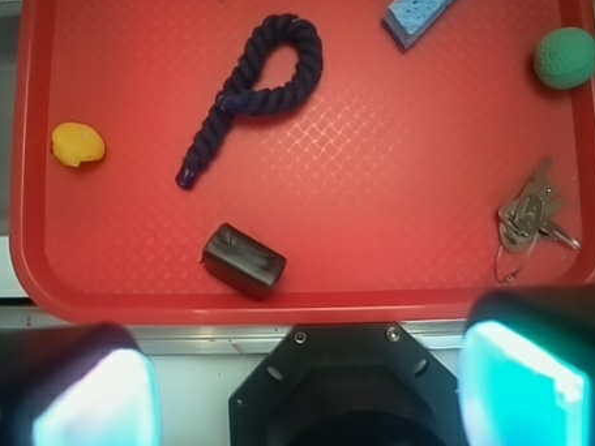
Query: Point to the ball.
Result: 565,59
